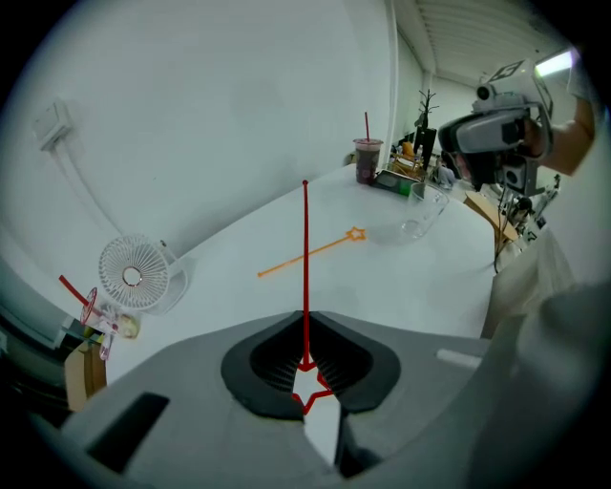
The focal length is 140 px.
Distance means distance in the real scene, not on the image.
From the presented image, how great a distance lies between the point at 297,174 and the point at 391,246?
493mm

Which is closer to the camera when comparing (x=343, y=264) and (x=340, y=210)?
(x=343, y=264)

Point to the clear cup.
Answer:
[420,208]

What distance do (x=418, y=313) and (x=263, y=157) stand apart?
0.585 m

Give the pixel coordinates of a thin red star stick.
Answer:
(306, 278)

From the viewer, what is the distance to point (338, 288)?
0.235m

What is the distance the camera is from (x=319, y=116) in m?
0.514

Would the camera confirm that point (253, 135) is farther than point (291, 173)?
No

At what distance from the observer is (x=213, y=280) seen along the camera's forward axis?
10.81 inches

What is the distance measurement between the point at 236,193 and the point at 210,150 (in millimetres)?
156

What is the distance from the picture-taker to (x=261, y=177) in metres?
0.479

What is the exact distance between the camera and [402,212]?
1.119 feet

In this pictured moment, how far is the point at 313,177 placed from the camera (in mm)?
683

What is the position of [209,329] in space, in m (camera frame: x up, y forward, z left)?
(-0.159, 0.207, 0.174)

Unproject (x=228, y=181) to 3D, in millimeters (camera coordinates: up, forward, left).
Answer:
(184, 403, 244)

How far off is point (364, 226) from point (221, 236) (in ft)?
1.216

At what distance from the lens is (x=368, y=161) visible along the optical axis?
0.388m

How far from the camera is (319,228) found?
1.100 feet

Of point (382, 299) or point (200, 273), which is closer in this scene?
point (382, 299)
